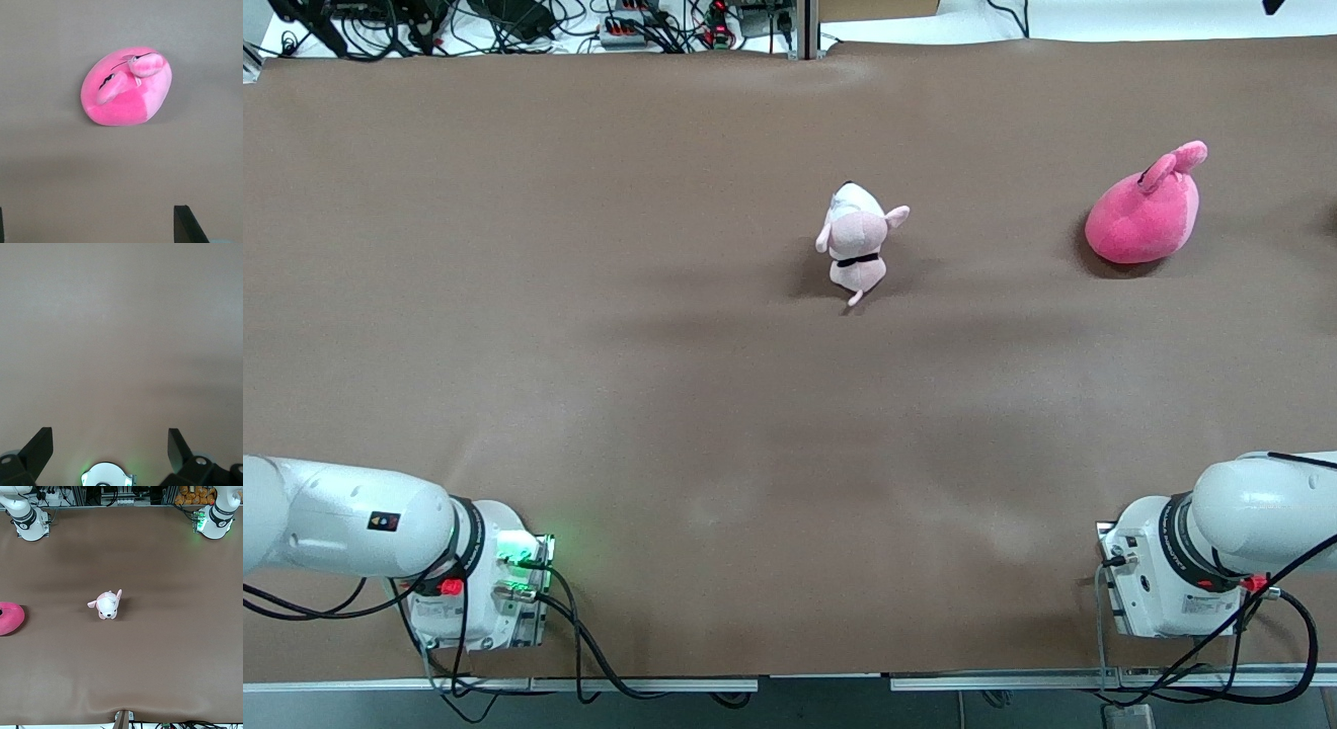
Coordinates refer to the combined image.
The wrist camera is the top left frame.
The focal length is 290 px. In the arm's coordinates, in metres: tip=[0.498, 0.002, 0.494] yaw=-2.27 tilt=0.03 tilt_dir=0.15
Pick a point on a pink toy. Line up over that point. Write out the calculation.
Pink toy: pixel (126, 88)
Spot straight below the gripper: (105, 116)
Gap right in the picture ≈ 0.040 m
Gap up in the picture ≈ 0.055 m
Picture right, in the arm's axes = (cos(yaw), sin(yaw)) = (cos(-2.27), sin(-2.27)) = (-0.644, -0.765)
Picture up, in the arm's axes = (-sin(yaw), cos(yaw)) = (0.765, -0.644)
Move = gap right × picture right + gap up × picture up = 0.040 × (-0.644, -0.765) + 0.055 × (0.765, -0.644) = (0.016, -0.066) m
Target = tip + move = (0.498, 0.002) + (0.016, -0.066) = (0.514, -0.064) m
Length of the move = √(0.016² + (-0.066)²) = 0.068 m
Lined up already (within 0.02 m)? 0.068 ≥ 0.02, so no
